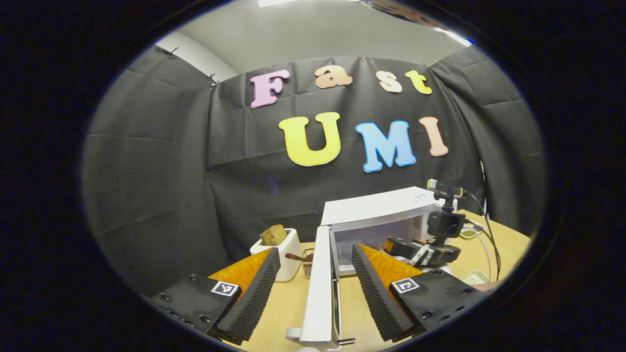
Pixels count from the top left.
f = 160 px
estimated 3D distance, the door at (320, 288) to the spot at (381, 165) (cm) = 79.5
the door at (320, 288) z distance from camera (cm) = 16.3
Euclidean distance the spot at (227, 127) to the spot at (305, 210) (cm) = 73.9
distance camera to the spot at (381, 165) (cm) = 81.6
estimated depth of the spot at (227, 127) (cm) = 82.1
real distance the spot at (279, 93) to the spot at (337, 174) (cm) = 71.0
